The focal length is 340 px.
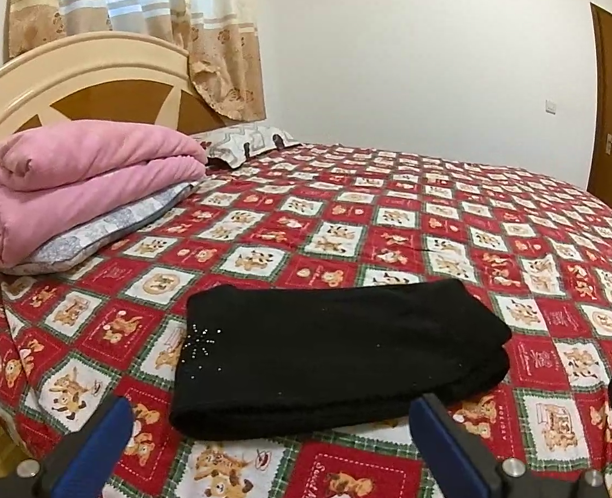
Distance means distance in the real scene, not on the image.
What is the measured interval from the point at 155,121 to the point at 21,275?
0.852m

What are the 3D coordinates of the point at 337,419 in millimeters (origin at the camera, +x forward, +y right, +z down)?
(229, 27, 127)

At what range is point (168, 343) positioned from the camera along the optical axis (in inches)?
12.56

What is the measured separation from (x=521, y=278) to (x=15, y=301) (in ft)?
2.683

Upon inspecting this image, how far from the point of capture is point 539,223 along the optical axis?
0.693 meters

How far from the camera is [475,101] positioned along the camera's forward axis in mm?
1947

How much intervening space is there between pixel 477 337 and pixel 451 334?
0.079 feet

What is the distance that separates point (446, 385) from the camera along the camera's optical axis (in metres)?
0.239

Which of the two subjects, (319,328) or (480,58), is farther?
(480,58)

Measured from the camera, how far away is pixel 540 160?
6.445 ft

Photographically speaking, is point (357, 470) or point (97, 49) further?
point (97, 49)

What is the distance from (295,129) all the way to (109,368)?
223.0 cm

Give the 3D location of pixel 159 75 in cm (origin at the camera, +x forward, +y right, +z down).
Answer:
(108.2, -53.1, -69.2)

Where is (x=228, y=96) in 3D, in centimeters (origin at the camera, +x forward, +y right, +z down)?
(152.6, -36.3, -77.8)

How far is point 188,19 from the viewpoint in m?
1.165

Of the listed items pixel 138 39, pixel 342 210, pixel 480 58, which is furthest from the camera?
pixel 480 58

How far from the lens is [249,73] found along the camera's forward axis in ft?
5.487

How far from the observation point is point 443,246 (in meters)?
0.548

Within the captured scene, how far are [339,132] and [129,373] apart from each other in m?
2.212

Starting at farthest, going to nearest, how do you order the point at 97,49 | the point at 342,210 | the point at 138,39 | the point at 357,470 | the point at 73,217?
the point at 138,39, the point at 97,49, the point at 342,210, the point at 73,217, the point at 357,470

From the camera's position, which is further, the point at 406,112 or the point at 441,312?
the point at 406,112

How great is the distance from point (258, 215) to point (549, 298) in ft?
1.790

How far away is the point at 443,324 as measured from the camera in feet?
0.924
